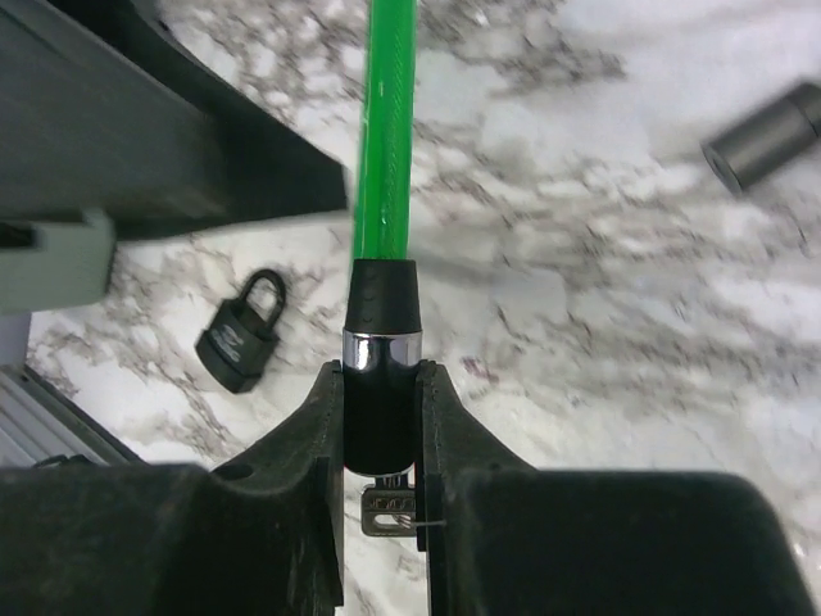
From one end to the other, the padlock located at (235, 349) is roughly 9 cm.
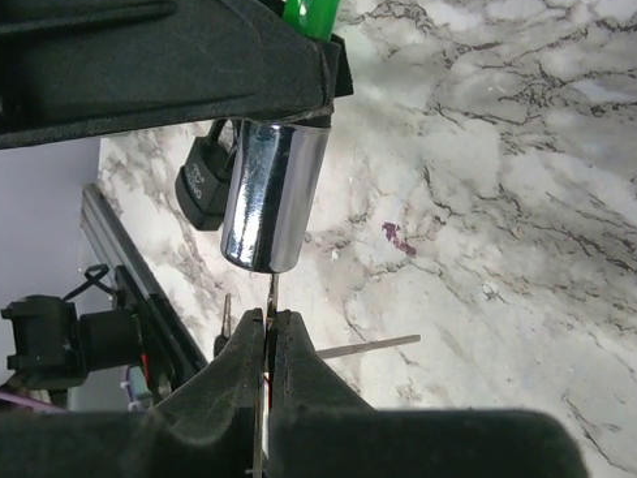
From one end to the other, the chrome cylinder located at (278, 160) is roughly 4 cm.
